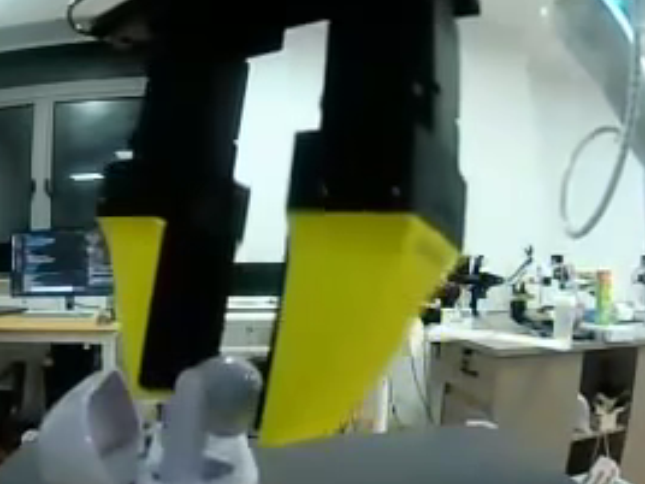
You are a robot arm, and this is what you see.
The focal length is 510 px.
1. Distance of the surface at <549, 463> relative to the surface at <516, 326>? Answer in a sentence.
That's roughly 1.44m.
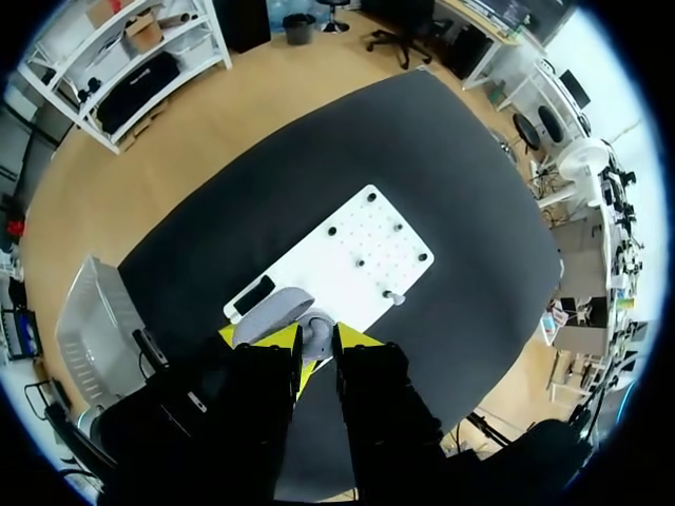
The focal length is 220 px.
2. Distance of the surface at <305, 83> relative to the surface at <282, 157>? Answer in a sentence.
That's roughly 1.31m.
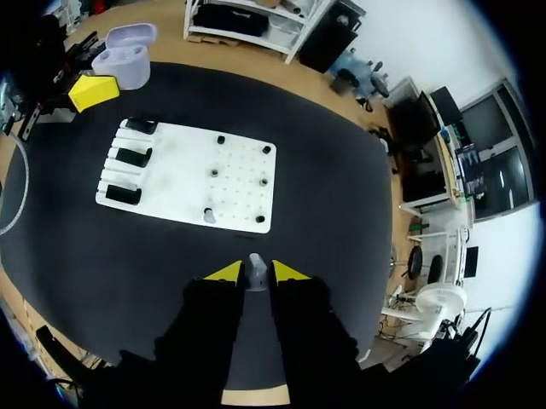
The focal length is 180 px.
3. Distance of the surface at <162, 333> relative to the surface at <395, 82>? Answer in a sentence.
That's roughly 3.01m.
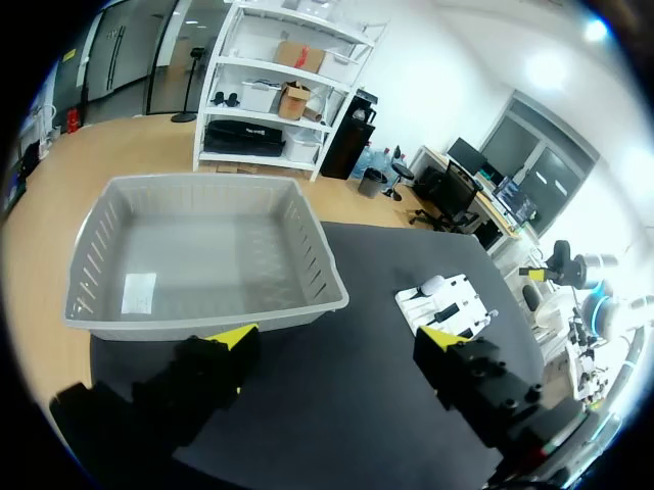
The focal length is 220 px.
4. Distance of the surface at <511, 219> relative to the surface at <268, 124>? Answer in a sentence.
That's roughly 2.88m.
